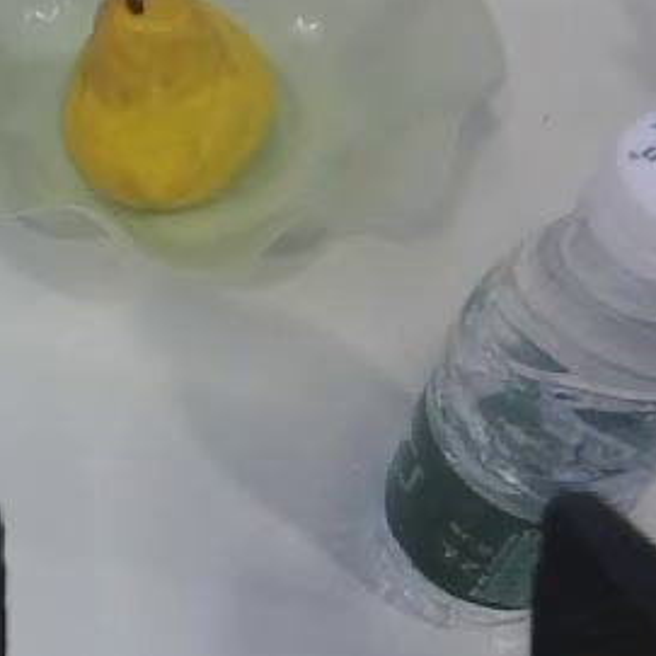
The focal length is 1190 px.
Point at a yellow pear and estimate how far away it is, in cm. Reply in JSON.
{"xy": [165, 102], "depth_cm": 37.4}
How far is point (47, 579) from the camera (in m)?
0.343
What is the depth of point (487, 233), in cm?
43.4
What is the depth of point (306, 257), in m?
0.419
